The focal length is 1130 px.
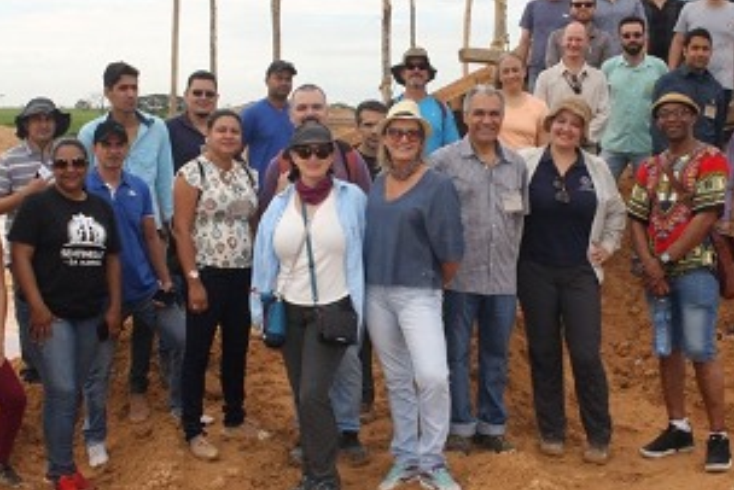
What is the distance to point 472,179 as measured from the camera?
543cm

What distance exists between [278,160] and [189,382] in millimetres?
1232

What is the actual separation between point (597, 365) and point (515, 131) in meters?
1.52

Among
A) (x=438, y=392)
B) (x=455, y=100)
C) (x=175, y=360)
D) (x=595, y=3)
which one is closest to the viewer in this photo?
(x=438, y=392)

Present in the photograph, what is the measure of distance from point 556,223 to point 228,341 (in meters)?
1.75

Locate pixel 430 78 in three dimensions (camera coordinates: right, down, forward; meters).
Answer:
(0.37, -0.97, 6.52)

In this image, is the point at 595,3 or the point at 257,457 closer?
the point at 257,457

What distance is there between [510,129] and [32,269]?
277 cm

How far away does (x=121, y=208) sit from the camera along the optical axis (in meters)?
5.77

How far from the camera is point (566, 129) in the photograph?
5350 millimetres

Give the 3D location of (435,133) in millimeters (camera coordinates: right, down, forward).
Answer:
(413, -666, 6742)

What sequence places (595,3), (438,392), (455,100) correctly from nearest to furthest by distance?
1. (438,392)
2. (595,3)
3. (455,100)

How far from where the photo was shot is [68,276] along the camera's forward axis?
210 inches

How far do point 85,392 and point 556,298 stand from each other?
7.99ft

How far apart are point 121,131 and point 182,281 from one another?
38.2 inches

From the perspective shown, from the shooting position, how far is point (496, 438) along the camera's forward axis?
5.77m

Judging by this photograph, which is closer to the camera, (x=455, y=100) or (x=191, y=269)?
(x=191, y=269)

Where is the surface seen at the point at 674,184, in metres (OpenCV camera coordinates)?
(1.51, -0.30, 5.47)

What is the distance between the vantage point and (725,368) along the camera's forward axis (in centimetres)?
742

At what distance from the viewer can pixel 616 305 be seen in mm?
8464

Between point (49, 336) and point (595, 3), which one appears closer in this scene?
point (49, 336)

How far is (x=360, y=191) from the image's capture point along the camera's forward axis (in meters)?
5.20

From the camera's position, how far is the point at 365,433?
6316 millimetres
